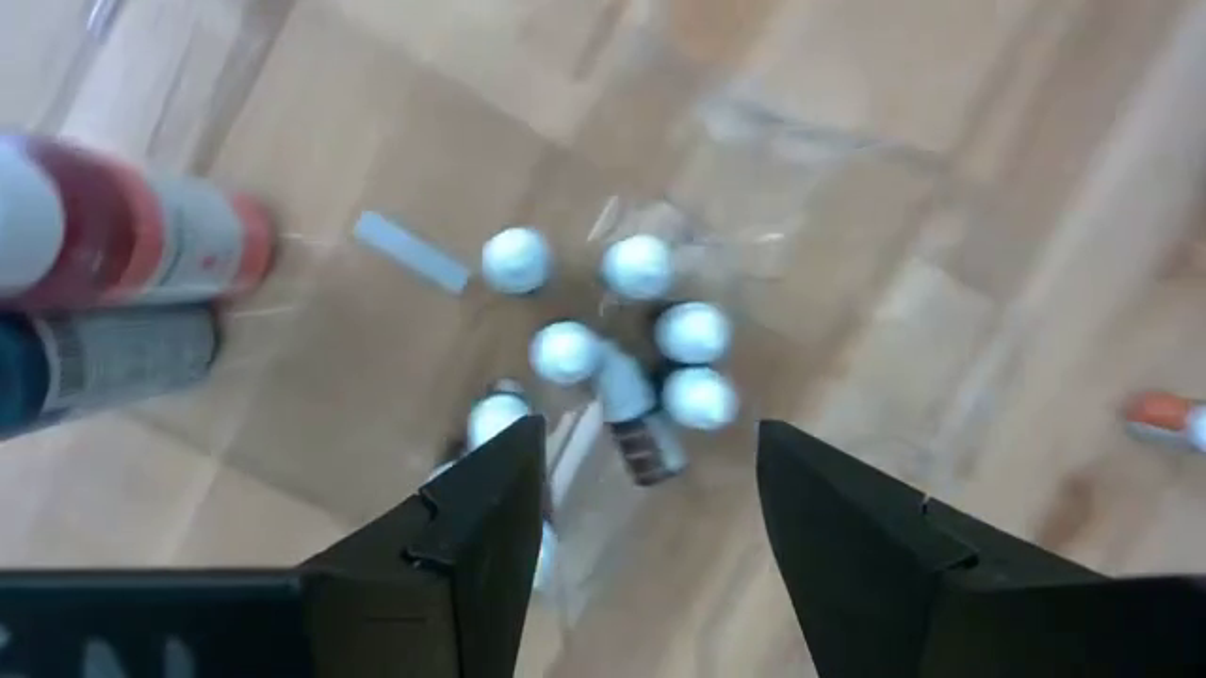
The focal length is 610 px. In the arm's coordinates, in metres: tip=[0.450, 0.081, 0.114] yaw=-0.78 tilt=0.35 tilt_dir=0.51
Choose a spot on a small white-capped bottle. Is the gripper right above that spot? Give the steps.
Small white-capped bottle: at (562, 351)
Going straight down, the gripper lands at: (613, 401)
Error right in the image ≈ -0.017 m
Error up in the image ≈ 0.017 m
Image right, in the arm's axes = (cos(yaw), sin(yaw)) = (cos(-0.78), sin(-0.78)) = (0.711, -0.703)
Image up, in the arm's axes = (-sin(yaw), cos(yaw)) = (0.703, 0.711)
Move = error right · image right + error up · image up = -0.017 · (0.711, -0.703) + 0.017 · (0.703, 0.711) = (0.000, 0.024) m
Goal = tip + move = (0.450, 0.081) + (0.000, 0.024) = (0.450, 0.105) m
Length of the move = √(0.000² + 0.024²) = 0.024 m
Lined up (within 0.02 m)? 0.024 ≥ 0.02, so no
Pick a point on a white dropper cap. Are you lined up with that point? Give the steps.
White dropper cap: at (637, 260)
Going straight down, the gripper lands at: (613, 401)
Error right in the image ≈ 0.009 m
Error up in the image ≈ 0.045 m
Image right, in the arm's axes = (cos(yaw), sin(yaw)) = (cos(-0.78), sin(-0.78)) = (0.711, -0.703)
Image up, in the arm's axes = (-sin(yaw), cos(yaw)) = (0.703, 0.711)
Move = error right · image right + error up · image up = 0.009 · (0.711, -0.703) + 0.045 · (0.703, 0.711) = (0.038, 0.026) m
Goal = tip + move = (0.450, 0.081) + (0.038, 0.026) = (0.488, 0.107) m
Length of the move = √(0.038² + 0.026²) = 0.046 m
Lined up (within 0.02 m)? 0.046 ≥ 0.02, so no
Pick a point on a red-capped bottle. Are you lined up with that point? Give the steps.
Red-capped bottle: at (119, 236)
Going straight down, the gripper lands at: (613, 401)
Error right in the image ≈ -0.114 m
Error up in the image ≈ 0.044 m
Image right, in the arm's axes = (cos(yaw), sin(yaw)) = (cos(-0.78), sin(-0.78)) = (0.711, -0.703)
Image up, in the arm's axes = (-sin(yaw), cos(yaw)) = (0.703, 0.711)
Move = error right · image right + error up · image up = -0.114 · (0.711, -0.703) + 0.044 · (0.703, 0.711) = (-0.050, 0.111) m
Goal = tip + move = (0.450, 0.081) + (-0.050, 0.111) = (0.400, 0.192) m
Length of the move = √((-0.050)² + 0.111²) = 0.122 m
Lined up (within 0.02 m)? 0.122 ≥ 0.02, so no
